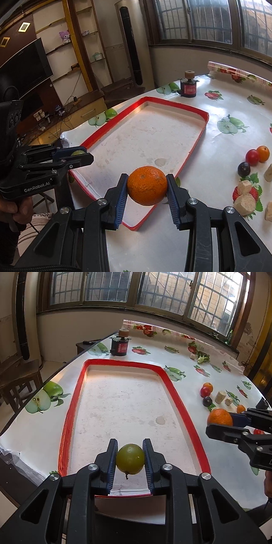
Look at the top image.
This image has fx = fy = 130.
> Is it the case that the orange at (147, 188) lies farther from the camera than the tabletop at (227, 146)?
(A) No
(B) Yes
A
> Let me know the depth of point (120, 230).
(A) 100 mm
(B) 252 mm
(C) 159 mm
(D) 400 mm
C
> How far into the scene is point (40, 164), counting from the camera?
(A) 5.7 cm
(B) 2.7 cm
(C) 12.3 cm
C
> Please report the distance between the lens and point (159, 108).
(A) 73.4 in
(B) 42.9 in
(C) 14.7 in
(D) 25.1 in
C
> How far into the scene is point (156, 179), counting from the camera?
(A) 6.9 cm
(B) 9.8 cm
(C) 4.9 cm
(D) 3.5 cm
B
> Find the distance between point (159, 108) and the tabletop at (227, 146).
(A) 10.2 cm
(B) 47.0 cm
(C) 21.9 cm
C
